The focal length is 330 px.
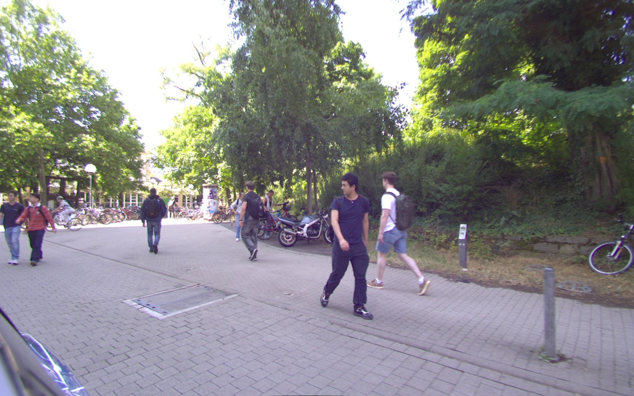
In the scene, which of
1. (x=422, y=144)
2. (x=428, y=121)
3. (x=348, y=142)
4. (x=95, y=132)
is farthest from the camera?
(x=95, y=132)

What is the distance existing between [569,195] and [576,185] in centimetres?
28

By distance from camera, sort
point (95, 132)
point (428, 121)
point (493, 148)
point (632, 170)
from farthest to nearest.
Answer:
point (95, 132) > point (428, 121) > point (493, 148) > point (632, 170)

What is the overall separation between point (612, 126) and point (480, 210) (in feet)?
9.55

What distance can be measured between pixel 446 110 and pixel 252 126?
24.9ft

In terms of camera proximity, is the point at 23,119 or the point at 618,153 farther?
the point at 23,119

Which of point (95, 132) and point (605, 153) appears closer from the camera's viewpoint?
point (605, 153)

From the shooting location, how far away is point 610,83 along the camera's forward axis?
5125mm

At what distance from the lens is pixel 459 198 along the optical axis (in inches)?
317

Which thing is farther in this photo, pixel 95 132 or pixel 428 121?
pixel 95 132

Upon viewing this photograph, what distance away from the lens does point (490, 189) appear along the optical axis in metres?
8.74

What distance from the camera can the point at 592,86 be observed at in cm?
509

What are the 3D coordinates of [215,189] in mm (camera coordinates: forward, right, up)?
(22753, -6683, 507)

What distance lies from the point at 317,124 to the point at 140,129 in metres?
46.0

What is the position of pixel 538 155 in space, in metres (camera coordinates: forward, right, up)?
(9.21, 6.32, 1.11)

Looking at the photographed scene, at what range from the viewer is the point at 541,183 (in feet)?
26.4

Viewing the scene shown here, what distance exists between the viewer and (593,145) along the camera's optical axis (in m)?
6.64

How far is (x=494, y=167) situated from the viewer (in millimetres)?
8395

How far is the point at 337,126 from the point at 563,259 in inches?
264

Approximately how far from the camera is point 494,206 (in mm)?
8048

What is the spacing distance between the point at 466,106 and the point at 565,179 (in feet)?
12.6

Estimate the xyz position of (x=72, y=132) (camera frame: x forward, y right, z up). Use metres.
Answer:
(29.18, -21.23, 5.52)

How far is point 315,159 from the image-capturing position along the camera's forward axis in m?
11.6
